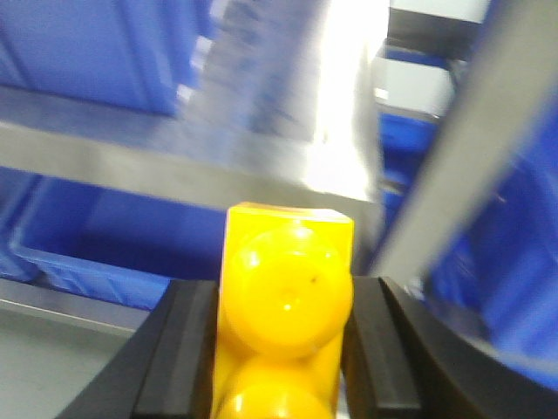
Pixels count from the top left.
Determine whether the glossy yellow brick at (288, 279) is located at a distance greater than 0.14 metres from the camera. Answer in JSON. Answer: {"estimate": false}
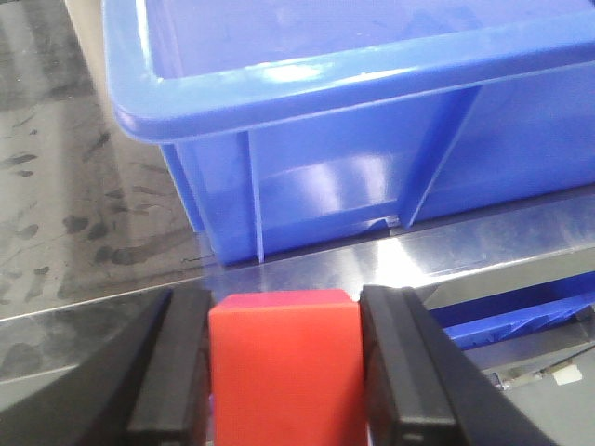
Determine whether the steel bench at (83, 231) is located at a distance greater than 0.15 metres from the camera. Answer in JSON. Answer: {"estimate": true}
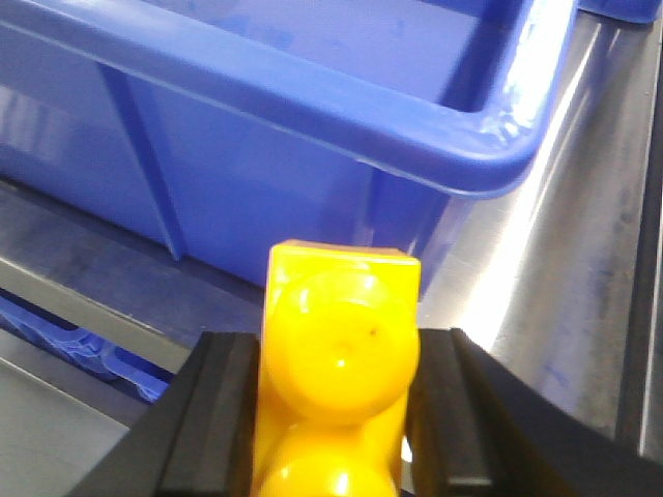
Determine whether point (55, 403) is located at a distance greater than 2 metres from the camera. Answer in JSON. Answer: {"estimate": false}
